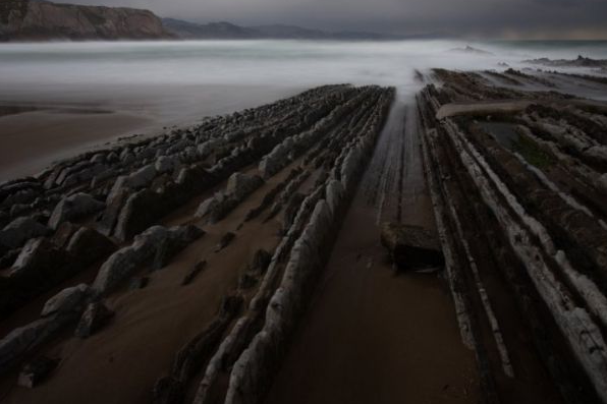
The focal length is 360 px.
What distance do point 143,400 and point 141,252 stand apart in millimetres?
1826

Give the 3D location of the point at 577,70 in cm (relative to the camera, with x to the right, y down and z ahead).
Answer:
(2589, -1240, 3368)

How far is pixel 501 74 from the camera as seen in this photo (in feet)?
94.6

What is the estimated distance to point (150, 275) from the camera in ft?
12.3

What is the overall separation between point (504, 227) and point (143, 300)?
3864mm

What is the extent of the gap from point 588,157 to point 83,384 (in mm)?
7644

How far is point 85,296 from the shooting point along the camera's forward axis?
3275 millimetres

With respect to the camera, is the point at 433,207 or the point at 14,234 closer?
the point at 14,234

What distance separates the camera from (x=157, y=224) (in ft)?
16.3

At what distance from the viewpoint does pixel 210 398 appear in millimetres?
2281

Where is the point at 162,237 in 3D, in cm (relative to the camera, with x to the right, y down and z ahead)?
(-162, 41, 418)

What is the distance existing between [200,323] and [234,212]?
237 cm

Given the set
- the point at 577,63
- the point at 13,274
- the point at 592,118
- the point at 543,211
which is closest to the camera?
the point at 13,274

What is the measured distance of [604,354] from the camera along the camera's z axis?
6.98 feet

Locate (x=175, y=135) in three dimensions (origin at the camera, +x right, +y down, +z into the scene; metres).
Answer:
(-3.44, -1.78, 9.73)

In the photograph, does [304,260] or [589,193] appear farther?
[589,193]

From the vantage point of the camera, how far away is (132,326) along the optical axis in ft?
9.95

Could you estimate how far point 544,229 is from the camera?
3.44m

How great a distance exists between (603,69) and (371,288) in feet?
138

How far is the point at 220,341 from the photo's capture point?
2.82 m

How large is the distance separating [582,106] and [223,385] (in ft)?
38.7

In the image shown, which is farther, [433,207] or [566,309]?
[433,207]

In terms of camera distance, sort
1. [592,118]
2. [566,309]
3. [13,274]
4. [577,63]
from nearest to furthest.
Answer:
[566,309] < [13,274] < [592,118] < [577,63]
